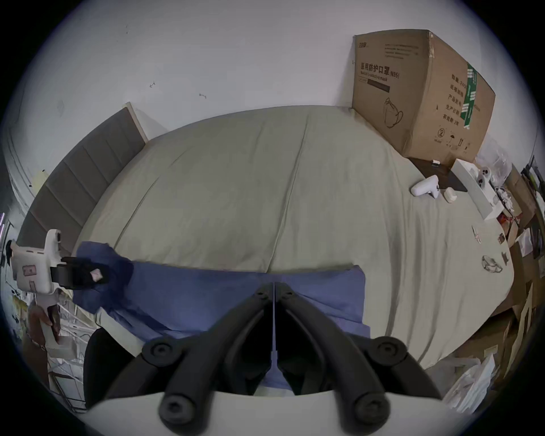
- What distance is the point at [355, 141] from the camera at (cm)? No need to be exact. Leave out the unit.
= 49
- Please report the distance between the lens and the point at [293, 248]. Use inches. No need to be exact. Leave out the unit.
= 11
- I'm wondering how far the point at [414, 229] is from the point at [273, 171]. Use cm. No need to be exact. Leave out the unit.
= 38
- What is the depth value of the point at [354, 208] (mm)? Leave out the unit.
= 320
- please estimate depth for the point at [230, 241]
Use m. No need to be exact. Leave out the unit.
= 0.31
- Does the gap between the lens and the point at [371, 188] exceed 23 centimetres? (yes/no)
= Yes
